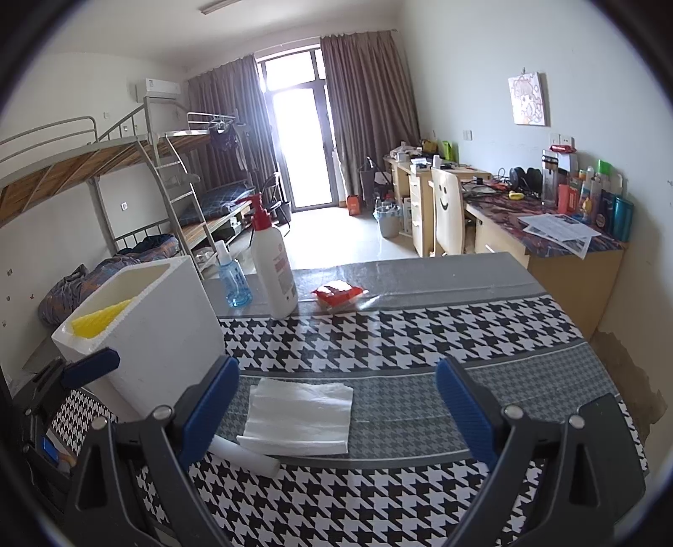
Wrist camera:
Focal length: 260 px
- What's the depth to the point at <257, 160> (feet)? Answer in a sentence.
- The distance from the camera to the point at <257, 160> comes out to 10.6 feet.
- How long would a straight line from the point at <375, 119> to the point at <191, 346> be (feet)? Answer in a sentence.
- The vector from the point at <375, 119> to the point at <191, 346> has a length of 11.9 feet.
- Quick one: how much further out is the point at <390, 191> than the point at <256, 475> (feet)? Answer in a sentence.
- Measured from the camera, the point at <390, 191> sits behind the point at <256, 475> by 8.7 feet.
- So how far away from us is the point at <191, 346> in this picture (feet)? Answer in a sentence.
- The point at <191, 346> lies at roughly 0.9 feet from the camera.
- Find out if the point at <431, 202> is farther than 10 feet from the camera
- No
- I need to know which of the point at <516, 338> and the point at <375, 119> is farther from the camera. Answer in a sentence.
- Comparing how far the point at <516, 338> and the point at <375, 119> are from the camera, the farther is the point at <375, 119>.
